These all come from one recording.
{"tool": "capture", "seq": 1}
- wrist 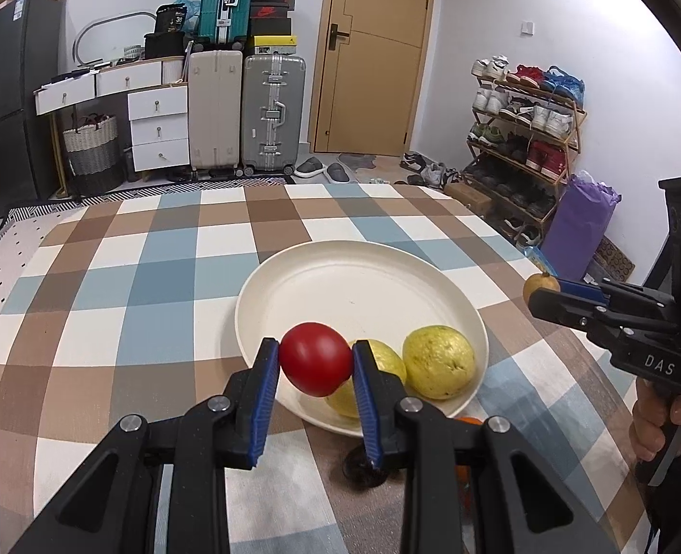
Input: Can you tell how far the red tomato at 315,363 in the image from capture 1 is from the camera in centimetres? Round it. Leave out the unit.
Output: 11
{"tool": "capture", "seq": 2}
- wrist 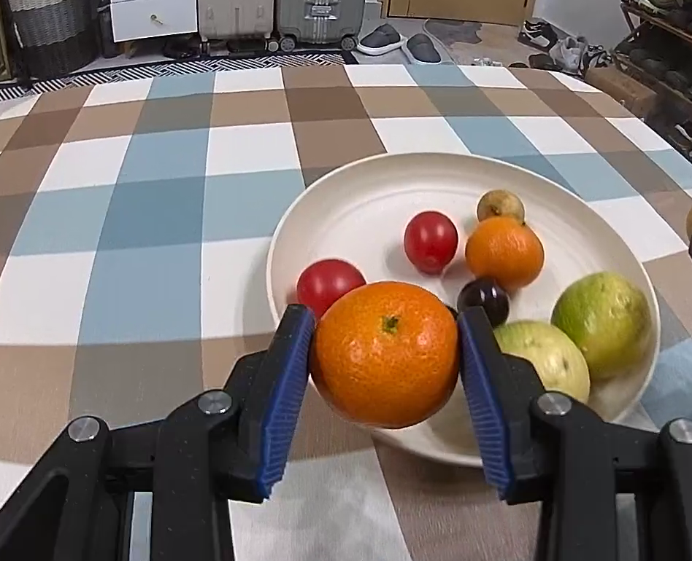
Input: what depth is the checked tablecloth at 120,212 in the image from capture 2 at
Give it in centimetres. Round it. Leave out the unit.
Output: 31
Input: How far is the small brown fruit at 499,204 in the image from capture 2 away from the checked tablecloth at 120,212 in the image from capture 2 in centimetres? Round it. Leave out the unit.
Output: 28
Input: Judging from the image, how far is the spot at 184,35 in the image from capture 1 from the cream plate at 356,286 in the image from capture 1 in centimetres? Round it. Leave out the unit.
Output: 206
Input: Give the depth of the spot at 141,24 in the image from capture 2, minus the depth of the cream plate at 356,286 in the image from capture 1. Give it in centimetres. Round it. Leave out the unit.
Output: 137
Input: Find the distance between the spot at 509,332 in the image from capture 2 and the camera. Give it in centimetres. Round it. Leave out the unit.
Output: 19
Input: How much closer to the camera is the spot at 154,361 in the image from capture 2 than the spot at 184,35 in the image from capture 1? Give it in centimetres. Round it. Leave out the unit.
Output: 100
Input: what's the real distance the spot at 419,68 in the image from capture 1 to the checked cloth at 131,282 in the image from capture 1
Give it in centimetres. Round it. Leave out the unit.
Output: 322
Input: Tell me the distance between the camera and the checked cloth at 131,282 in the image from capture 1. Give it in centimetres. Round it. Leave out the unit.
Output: 29
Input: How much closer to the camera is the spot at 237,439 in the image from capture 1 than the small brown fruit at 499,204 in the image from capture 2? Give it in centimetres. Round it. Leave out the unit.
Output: 22
